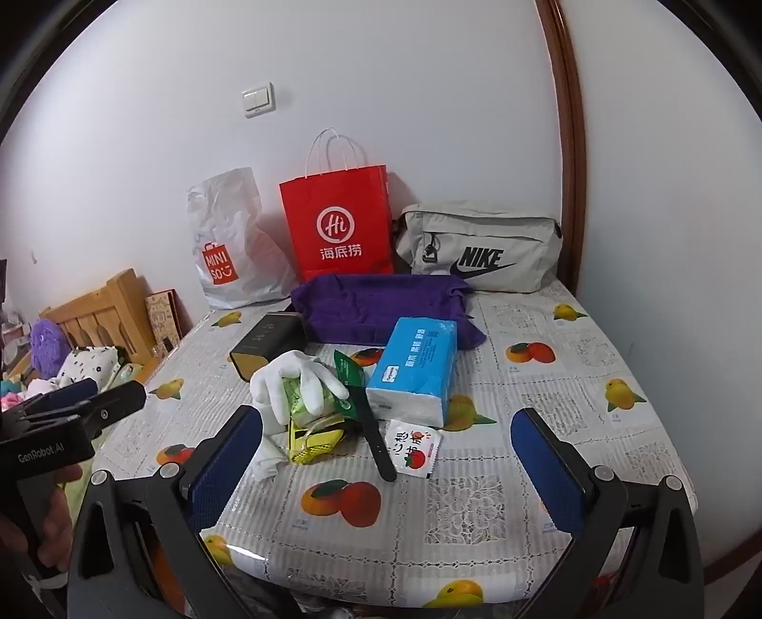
Which is the smaller object in reality, the blue tissue pack or the white plastic shopping bag @ (242, 267)?
The blue tissue pack

Should the grey Nike pouch be moved right or left so that it lands in the horizontal middle of the photo?
Left

If someone dragged the white plastic shopping bag @ (242, 267) to the blue tissue pack, would that drag bring the object closer to the camera or farther from it?
Closer

relative to the white plastic shopping bag @ (242, 267), is the grey Nike pouch left or right in the picture?
Right

To end up at the white plastic shopping bag @ (242, 267), should the blue tissue pack be nudged left or right?
Left

Does the blue tissue pack have to move farther from or closer to the camera to get to the grey Nike pouch?
Farther

If the robot picked up the blue tissue pack and carried it over to the white plastic shopping bag @ (242, 267), would it move up or down in the image?
Up

In this photo, which way must the grey Nike pouch travel vertically to reach the blue tissue pack: up or down?
Down

